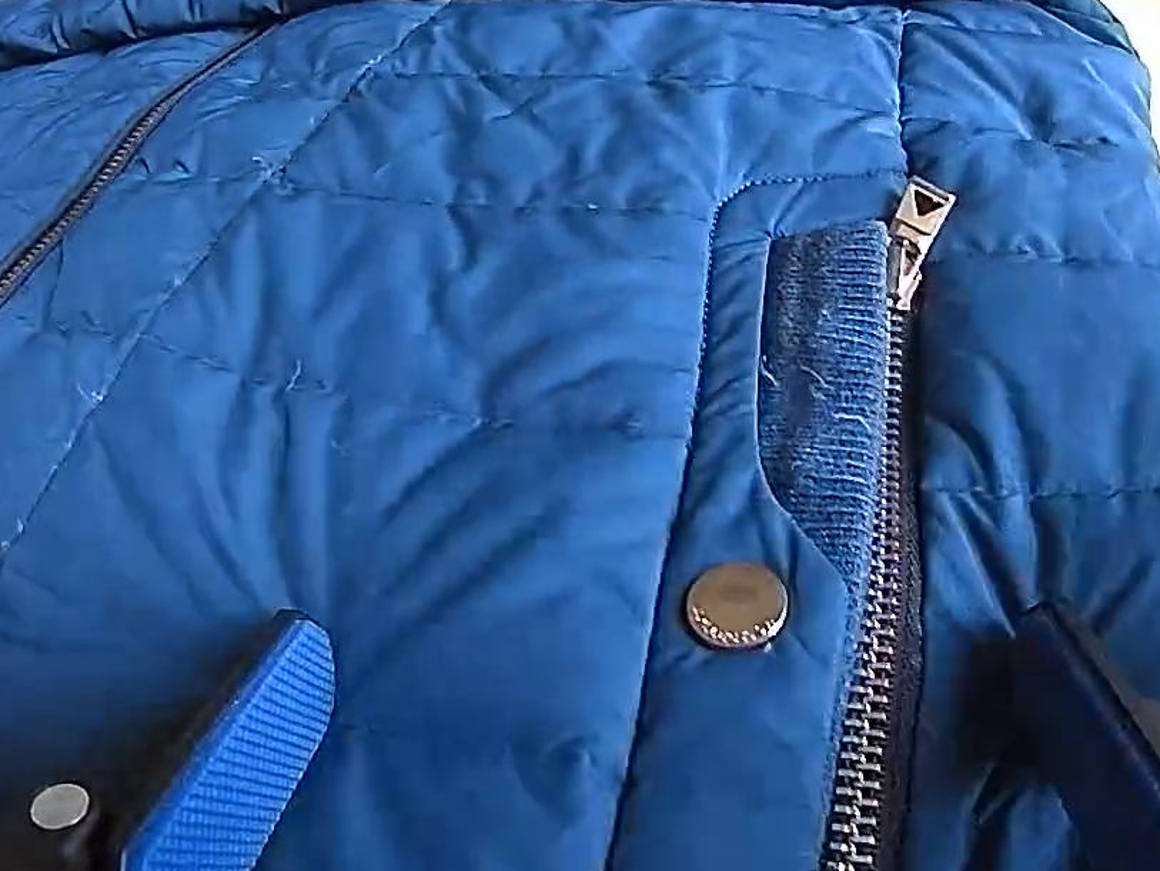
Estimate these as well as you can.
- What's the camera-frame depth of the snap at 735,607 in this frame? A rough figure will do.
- 11 cm
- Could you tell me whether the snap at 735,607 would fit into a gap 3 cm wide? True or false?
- True
